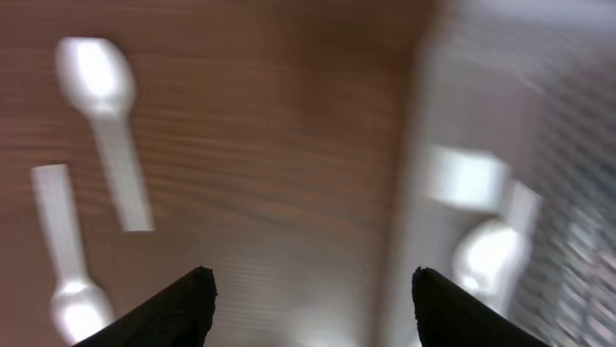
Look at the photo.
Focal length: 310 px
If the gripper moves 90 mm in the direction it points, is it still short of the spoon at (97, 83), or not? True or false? True.
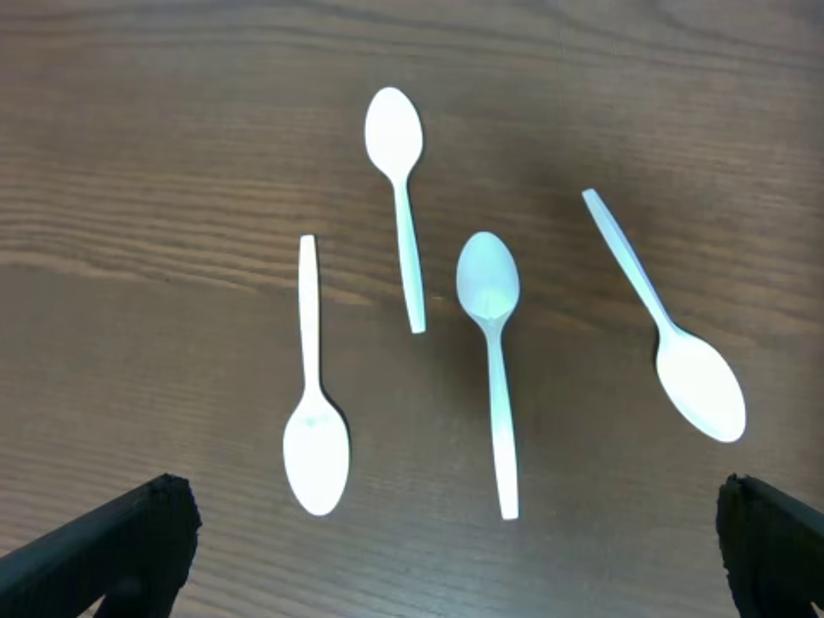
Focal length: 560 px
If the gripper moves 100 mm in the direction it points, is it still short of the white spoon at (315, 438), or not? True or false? True.
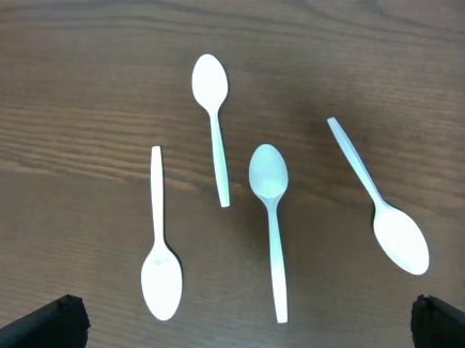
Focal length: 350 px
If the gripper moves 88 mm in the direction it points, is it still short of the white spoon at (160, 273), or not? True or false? True.
